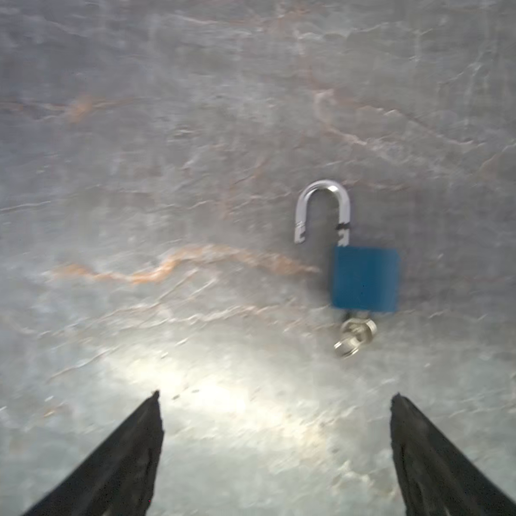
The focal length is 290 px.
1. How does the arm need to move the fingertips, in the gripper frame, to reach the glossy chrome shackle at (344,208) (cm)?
Right by 4.4 cm / up by 2.8 cm / forward by 10.6 cm
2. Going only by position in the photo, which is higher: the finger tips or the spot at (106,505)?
The finger tips
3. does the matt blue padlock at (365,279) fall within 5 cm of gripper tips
No
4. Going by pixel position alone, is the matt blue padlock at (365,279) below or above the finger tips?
Above
